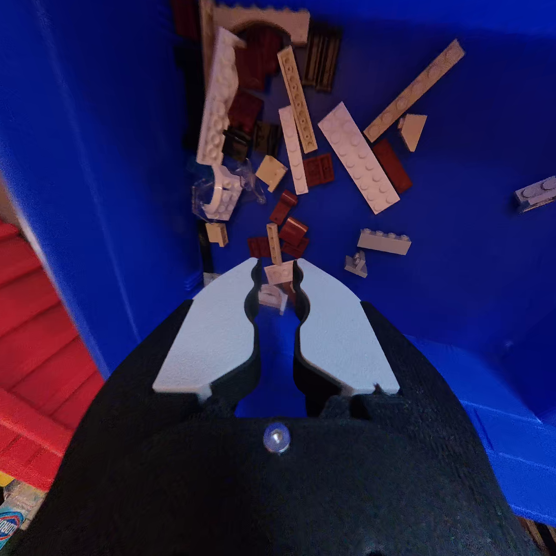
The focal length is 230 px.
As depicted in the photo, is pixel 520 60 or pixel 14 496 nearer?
pixel 520 60

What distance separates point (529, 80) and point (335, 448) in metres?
0.174

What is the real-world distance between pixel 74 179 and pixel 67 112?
2.4cm

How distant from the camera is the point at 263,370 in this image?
161mm

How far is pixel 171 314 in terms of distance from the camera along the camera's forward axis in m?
0.087

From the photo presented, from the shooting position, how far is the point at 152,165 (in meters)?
0.130

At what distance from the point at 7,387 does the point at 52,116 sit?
0.184 m

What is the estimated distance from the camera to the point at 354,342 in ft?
0.253

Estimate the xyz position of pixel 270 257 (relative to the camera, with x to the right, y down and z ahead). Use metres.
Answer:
(-0.006, -0.016, 0.188)

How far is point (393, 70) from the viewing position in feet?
0.383

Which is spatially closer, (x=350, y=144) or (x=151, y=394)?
(x=151, y=394)

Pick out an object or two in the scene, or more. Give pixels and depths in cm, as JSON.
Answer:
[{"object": "small white studded plate", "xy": [279, 272], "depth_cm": 18.7}, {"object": "blue plastic bin", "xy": [90, 150], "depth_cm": 9.9}]

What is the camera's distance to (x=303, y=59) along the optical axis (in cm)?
12.1

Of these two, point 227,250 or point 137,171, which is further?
point 227,250

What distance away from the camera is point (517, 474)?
0.433 ft

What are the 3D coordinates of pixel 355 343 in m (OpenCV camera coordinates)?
(0.025, 0.022, 0.076)

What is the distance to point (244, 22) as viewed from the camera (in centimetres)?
11.4

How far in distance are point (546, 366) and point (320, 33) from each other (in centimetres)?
24.3
